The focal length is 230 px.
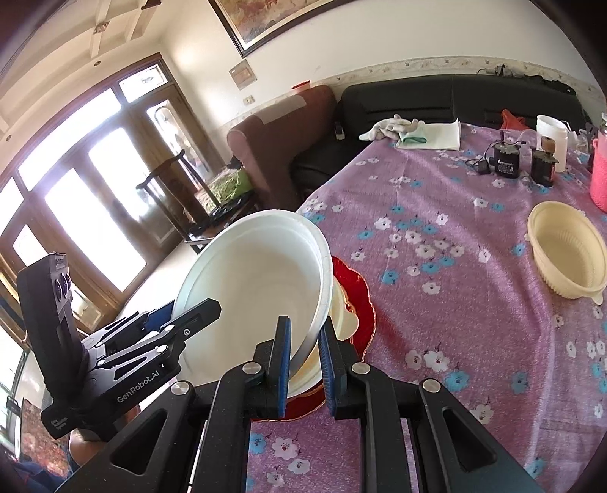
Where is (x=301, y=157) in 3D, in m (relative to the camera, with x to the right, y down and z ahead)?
(0.013, -0.679, 1.405)

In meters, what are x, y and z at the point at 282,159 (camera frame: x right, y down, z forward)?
(-0.109, -0.654, 1.373)

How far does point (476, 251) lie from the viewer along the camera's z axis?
0.761ft

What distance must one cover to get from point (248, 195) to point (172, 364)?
4.677 feet

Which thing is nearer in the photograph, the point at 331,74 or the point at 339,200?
the point at 339,200

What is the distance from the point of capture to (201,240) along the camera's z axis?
1.348 metres

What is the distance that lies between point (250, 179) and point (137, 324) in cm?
138.4

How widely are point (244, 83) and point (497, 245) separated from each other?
2672mm

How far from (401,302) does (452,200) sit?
0.682 feet

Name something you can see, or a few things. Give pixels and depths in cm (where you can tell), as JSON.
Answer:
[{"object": "cream plate", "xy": [343, 316]}, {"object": "purple flowered tablecloth", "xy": [436, 265], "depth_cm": 25.4}]

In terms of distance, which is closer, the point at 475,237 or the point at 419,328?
the point at 419,328

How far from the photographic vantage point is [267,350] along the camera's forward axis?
0.307 feet

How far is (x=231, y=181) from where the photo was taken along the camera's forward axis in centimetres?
183.0

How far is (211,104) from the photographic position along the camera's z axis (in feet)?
7.844

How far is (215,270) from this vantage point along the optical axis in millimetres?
200

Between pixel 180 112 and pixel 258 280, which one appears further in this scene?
pixel 180 112

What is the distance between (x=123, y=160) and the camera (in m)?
2.028

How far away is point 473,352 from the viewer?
167 millimetres
